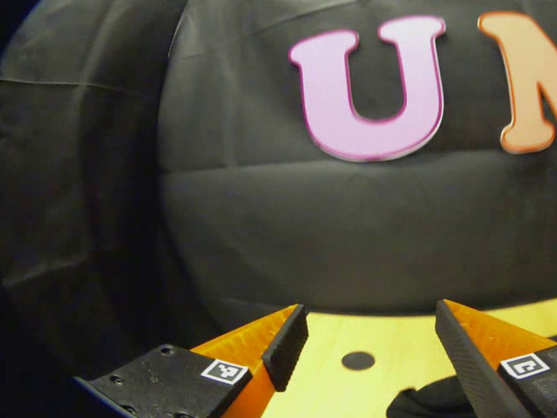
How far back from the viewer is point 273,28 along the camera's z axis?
0.479 metres

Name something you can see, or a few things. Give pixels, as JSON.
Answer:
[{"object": "table", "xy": [335, 411]}]

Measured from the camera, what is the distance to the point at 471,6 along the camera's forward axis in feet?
0.806

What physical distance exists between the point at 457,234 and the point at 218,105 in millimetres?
579

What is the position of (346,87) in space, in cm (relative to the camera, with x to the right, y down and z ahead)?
(10.8, -24.3, 41.0)

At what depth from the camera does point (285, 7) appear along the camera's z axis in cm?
45.7

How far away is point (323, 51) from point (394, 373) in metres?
0.632

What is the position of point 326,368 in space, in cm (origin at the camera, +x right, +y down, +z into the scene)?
(4.6, 27.9, 33.8)

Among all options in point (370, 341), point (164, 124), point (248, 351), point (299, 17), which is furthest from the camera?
point (164, 124)

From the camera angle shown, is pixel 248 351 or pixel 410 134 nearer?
pixel 248 351

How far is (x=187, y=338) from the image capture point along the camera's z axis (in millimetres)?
654

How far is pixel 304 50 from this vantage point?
17.45 inches

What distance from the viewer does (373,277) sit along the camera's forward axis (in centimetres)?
45.2

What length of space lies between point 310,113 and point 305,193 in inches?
6.52

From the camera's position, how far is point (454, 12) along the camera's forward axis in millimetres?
270

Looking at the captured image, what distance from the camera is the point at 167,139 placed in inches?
26.10

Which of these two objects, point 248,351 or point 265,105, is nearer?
point 248,351

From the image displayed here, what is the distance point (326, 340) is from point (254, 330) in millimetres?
364
